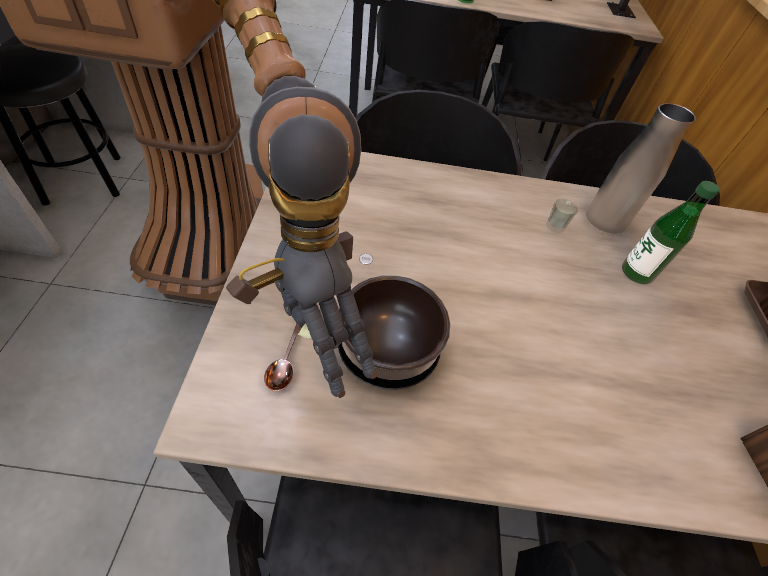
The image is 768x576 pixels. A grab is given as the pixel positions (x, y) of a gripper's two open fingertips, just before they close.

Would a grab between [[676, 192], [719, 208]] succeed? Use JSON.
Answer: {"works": true}

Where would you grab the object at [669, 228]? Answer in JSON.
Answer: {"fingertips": [[680, 192], [709, 212]]}

